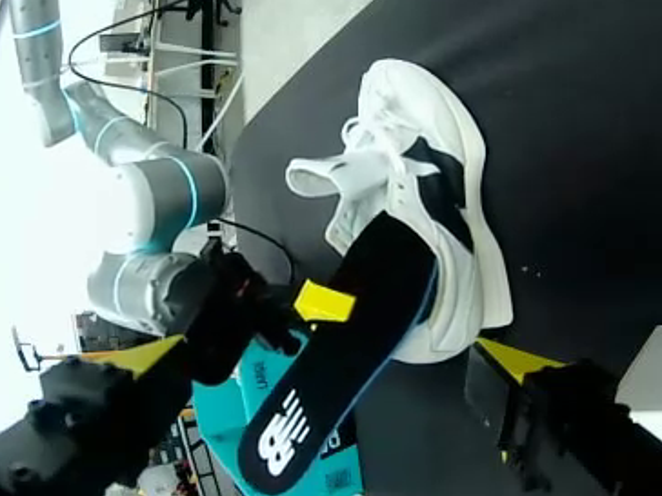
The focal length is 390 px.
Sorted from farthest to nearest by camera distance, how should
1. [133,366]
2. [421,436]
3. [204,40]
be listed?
1. [204,40]
2. [421,436]
3. [133,366]

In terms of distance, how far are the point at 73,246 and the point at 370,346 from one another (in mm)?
3182

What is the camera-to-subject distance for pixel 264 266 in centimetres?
74.5

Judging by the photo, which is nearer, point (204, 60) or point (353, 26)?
point (353, 26)

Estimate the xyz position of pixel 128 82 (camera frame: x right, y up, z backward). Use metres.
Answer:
(-1.920, 1.521, -3.000)

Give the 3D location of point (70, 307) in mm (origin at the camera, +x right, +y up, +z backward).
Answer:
(-2096, -539, -2556)

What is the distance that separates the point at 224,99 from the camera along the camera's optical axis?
3.131m

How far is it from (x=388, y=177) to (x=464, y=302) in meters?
0.119

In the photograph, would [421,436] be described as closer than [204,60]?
Yes

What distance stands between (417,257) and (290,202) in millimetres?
384

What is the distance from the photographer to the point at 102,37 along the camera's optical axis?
262.6 centimetres

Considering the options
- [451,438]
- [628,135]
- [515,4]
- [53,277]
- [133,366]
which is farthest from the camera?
[53,277]

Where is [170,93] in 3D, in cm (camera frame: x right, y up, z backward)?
(-153.0, 144.0, -318.9)

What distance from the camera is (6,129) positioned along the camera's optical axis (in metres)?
2.304

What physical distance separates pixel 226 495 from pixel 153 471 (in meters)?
0.983

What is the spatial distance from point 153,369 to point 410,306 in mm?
208

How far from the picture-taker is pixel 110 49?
2.746m

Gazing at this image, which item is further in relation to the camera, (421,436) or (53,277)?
(53,277)

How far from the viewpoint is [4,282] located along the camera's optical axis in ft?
7.421

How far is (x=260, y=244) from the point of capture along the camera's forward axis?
0.751 meters

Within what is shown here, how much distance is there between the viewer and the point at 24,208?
2.404m

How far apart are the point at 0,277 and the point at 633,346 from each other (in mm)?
3544

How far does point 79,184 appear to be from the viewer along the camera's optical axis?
8.813 ft
